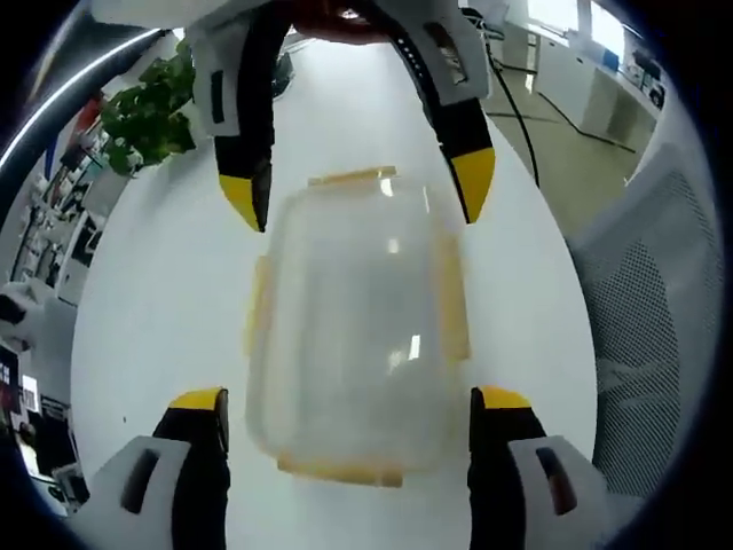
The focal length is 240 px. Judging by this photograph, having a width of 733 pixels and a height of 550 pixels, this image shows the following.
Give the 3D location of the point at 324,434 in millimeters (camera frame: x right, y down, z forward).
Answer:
(-29, 124, 162)

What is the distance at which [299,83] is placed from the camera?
1.506ft

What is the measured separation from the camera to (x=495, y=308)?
17.0 centimetres

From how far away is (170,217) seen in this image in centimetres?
35.2

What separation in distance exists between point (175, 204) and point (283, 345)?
0.402 meters

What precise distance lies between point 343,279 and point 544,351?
184 mm

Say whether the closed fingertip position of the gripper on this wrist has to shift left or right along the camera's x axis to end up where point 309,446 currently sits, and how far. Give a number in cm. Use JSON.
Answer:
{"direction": "left", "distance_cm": 3.9}

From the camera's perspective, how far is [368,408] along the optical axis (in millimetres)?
165

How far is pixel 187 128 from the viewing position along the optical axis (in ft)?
1.114

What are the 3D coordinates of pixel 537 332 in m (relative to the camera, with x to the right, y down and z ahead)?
(0.142, 0.044, 0.153)

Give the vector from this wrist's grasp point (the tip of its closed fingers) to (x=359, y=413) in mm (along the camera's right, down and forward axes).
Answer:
(1, 52, 40)

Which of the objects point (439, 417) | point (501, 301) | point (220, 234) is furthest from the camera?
point (220, 234)

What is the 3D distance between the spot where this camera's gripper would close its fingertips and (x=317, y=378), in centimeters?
7.3

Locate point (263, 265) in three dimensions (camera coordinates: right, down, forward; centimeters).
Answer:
(-10.1, -1.4, 23.9)

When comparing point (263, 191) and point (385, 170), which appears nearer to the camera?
point (263, 191)

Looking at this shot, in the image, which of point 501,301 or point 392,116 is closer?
point 501,301

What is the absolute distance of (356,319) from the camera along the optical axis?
195mm

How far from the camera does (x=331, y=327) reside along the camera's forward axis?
0.645ft

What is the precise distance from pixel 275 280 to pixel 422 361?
0.506ft

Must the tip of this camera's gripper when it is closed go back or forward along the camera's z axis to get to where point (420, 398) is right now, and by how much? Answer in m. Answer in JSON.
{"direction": "forward", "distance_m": 0.035}

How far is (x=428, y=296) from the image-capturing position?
0.188 meters

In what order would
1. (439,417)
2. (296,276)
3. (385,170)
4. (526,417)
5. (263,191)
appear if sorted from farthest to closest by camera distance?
1. (385,170)
2. (296,276)
3. (439,417)
4. (263,191)
5. (526,417)

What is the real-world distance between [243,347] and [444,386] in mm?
182

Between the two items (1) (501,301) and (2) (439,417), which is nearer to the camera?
(2) (439,417)

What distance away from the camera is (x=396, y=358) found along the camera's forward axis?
0.175 m

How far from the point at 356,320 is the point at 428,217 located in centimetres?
11.5

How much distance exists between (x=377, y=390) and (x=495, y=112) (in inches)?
80.84
